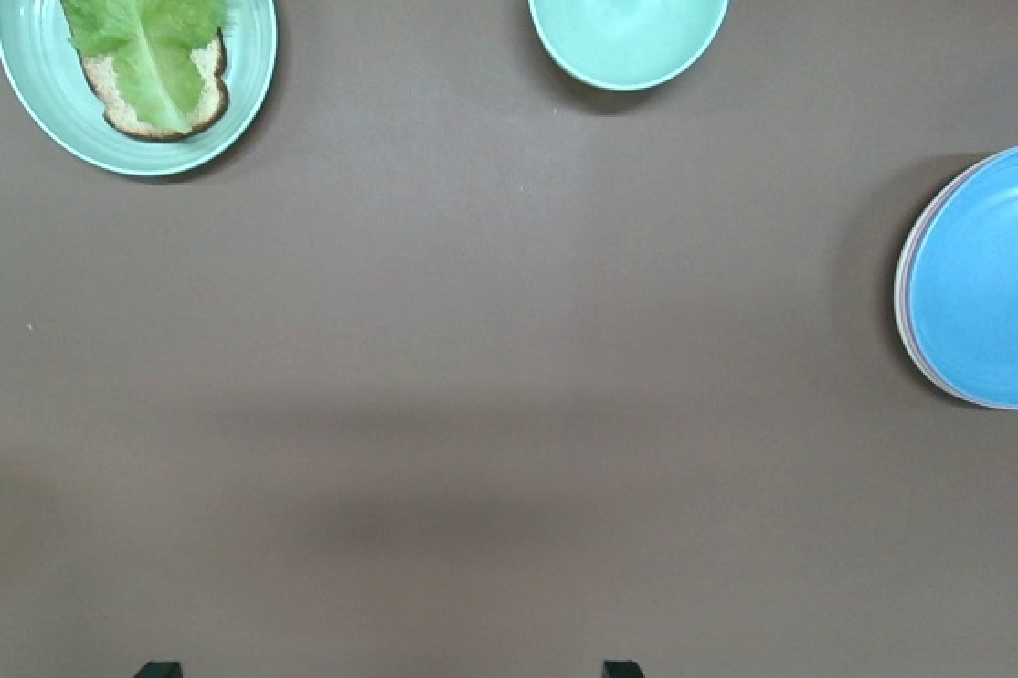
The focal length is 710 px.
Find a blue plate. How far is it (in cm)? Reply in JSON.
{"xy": [958, 287], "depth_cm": 54.4}
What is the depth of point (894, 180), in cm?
53.7
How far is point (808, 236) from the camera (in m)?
0.546
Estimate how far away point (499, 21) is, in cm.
51.4
